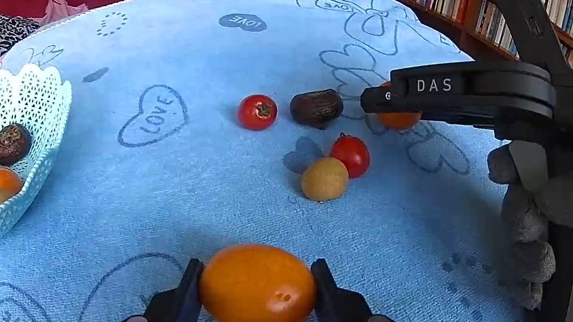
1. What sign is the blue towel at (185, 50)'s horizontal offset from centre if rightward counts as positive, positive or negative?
Negative
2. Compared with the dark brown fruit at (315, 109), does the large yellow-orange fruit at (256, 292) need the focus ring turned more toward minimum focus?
Yes
